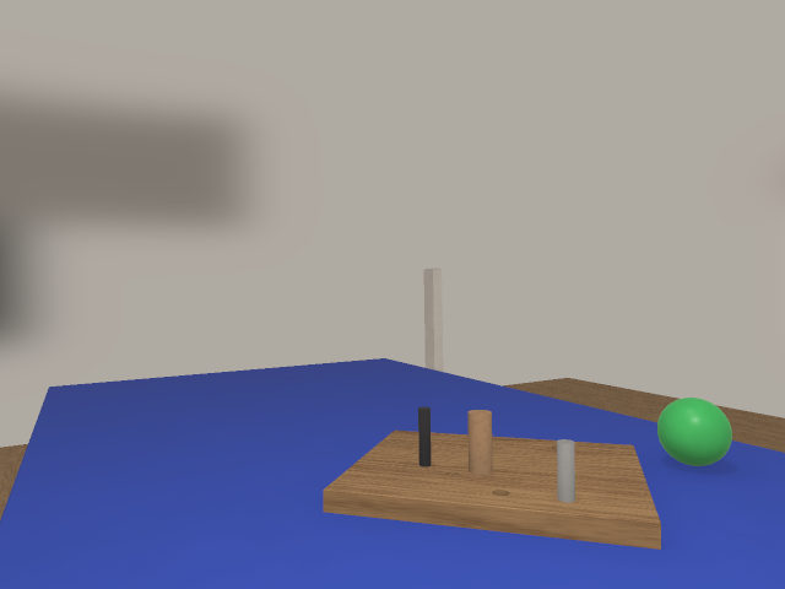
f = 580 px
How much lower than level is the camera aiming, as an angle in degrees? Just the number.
1
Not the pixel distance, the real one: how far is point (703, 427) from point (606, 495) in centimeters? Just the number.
13.9
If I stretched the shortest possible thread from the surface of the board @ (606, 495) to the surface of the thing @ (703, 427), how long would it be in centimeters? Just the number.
2.2
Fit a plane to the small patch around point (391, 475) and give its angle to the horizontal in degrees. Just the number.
0
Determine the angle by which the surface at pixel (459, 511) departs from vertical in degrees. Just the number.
0
